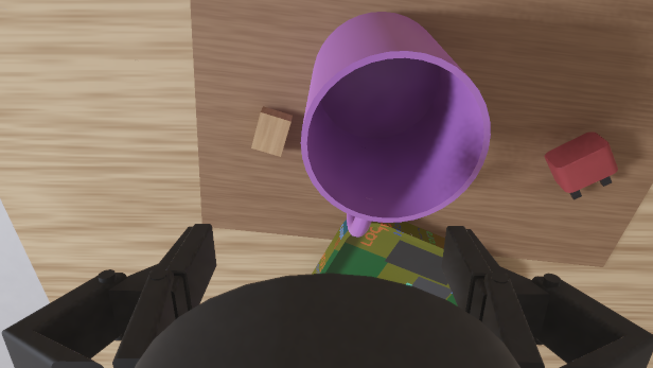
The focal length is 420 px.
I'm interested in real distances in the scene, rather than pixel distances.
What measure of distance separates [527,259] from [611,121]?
0.133 meters

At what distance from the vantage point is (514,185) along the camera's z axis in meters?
0.332

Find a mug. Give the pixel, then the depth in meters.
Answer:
(390, 122), 0.303 meters

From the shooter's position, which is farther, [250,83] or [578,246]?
[578,246]

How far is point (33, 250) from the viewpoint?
1.252 ft

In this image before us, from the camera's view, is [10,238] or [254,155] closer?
[254,155]

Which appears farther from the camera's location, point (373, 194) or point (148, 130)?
point (148, 130)

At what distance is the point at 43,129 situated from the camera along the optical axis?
0.320 metres

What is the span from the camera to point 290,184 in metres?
0.337

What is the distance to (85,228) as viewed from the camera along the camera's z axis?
367 mm

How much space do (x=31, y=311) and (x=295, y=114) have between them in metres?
1.896

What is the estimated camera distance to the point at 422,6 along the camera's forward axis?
0.267m

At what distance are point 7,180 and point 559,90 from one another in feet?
1.411

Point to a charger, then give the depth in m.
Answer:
(582, 163), 0.292 m

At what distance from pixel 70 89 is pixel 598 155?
14.75 inches

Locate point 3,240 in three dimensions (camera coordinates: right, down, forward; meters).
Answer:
(-1.155, 0.201, 1.507)

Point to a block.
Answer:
(271,132)

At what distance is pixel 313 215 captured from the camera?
352 millimetres

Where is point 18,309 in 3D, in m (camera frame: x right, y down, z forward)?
(-1.234, 0.501, 1.689)

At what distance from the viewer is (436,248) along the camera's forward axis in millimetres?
344
